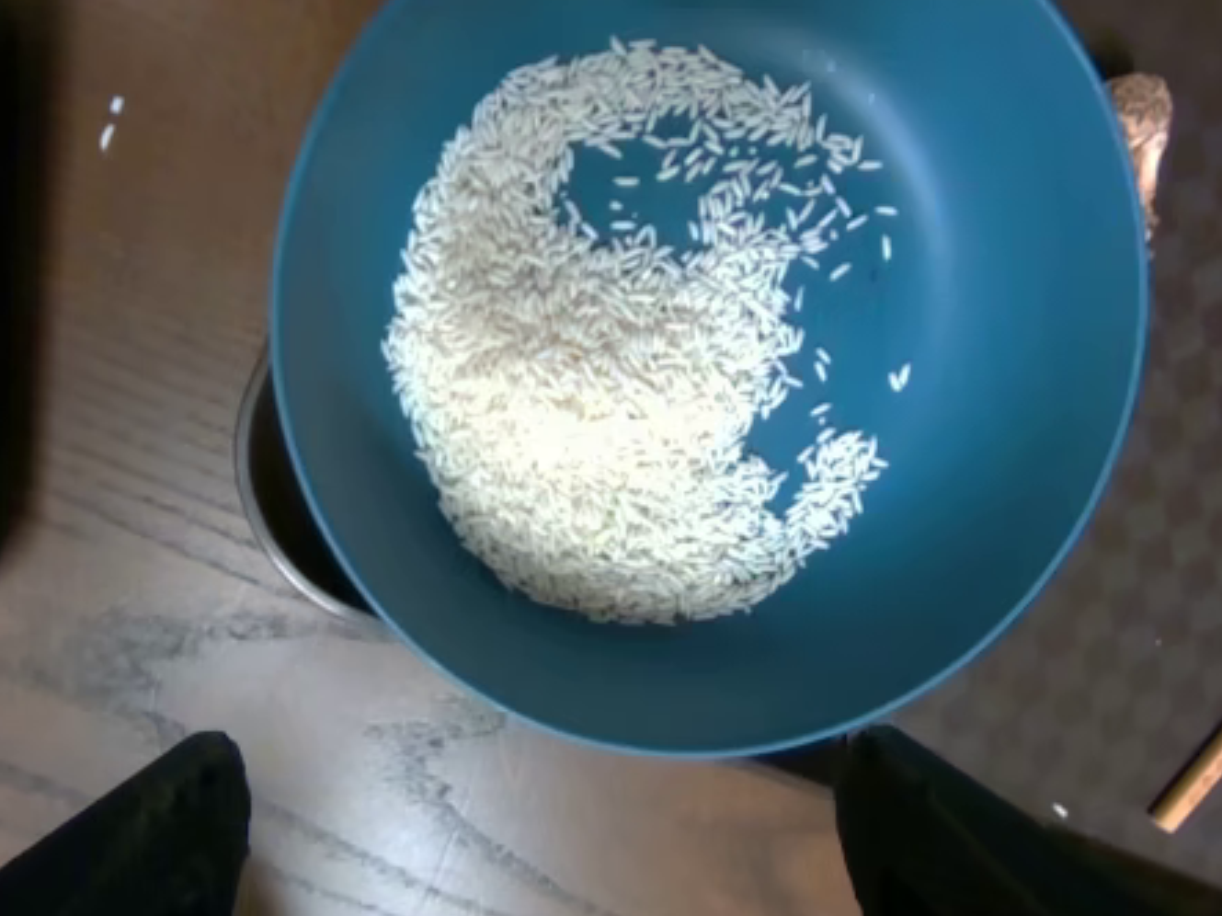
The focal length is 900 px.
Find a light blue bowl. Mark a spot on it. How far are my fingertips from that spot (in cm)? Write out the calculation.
Where the fingertips would meet: at (537, 776), depth ≈ 9.5 cm
Light blue bowl: at (999, 304), depth ≈ 23.5 cm
Forward = object depth - fingertip depth = 23.5 - 9.5 = 14.0 cm
Right of the fingertips ≈ 12.0 cm
Down from the fingertips ≈ -7.4 cm
Total distance = sqrt(forward^2 + right^2 + down^2) = sqrt(14.0^2 + 12.0^2 + (-7.4)^2) = 19.9 cm
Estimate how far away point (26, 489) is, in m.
0.240
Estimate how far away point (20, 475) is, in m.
0.239
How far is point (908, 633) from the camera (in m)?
0.228
